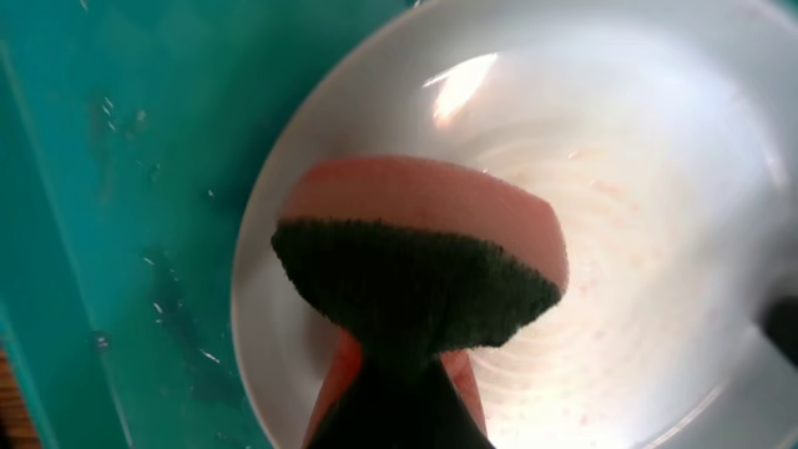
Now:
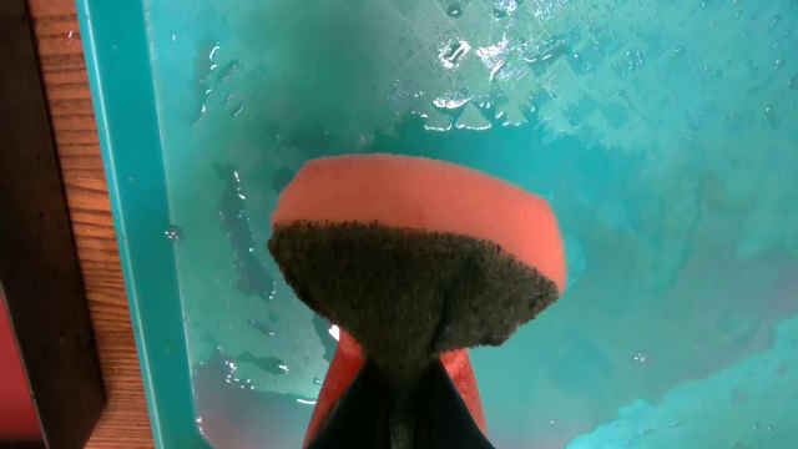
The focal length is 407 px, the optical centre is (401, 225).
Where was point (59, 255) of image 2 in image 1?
out of view
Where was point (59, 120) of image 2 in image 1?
out of view
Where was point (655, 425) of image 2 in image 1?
out of view
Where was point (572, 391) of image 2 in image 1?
out of view
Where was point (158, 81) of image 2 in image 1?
[47, 152]
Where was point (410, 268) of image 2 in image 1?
moved
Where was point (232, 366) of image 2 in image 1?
out of view
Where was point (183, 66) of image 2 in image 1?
[76, 129]
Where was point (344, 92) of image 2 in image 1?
[288, 132]
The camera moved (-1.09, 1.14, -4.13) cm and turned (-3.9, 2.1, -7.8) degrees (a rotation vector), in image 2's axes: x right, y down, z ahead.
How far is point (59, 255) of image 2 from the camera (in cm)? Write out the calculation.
Same point in image 1: out of view, so can't triangulate
Estimated depth ≈ 16.2 cm
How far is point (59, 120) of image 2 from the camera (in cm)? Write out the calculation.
Same point in image 1: out of view, so can't triangulate
Estimated depth ≈ 15.5 cm
